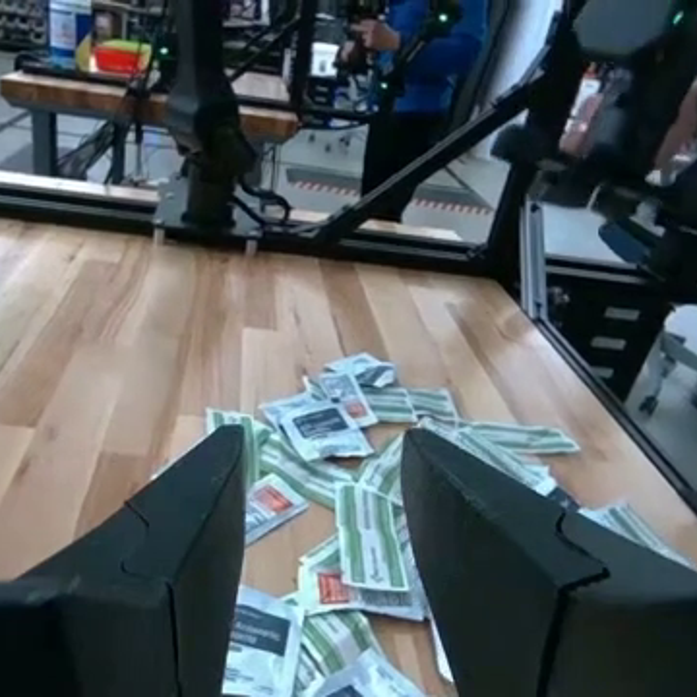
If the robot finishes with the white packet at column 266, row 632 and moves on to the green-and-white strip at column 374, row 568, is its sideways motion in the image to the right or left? right
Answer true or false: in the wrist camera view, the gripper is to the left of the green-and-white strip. true
